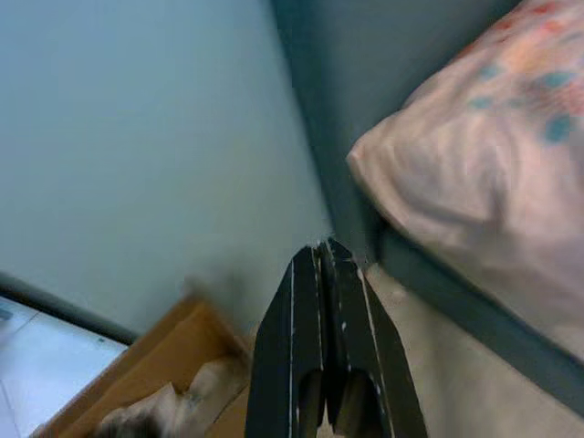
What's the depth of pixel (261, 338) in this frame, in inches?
3 in
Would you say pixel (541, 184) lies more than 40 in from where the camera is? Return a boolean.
false
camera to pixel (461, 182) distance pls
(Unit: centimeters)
45 cm
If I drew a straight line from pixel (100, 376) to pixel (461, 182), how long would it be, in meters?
0.55 m
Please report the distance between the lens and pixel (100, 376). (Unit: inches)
21 in
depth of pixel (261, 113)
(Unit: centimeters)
53 cm
